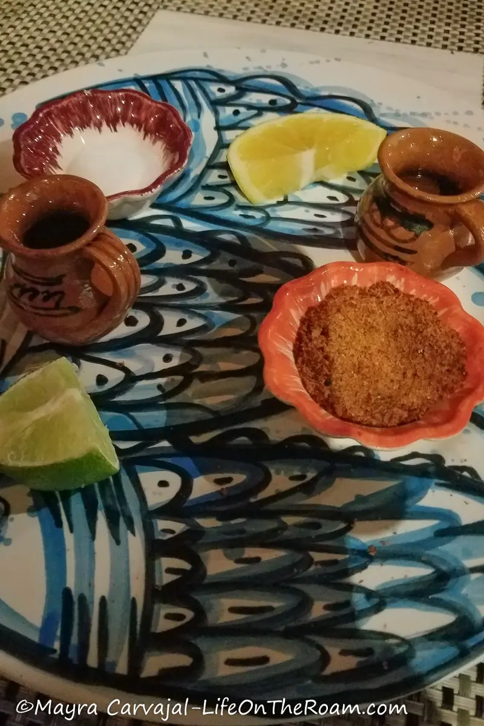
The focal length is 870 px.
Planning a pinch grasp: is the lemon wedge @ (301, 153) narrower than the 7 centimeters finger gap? yes
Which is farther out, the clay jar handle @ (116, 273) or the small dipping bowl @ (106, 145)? the small dipping bowl
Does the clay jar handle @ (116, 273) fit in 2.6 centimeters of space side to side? yes
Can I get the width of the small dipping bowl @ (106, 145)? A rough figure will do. 7 centimeters
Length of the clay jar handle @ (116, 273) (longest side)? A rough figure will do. 3 centimeters
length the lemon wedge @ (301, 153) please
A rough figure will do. 6 centimeters
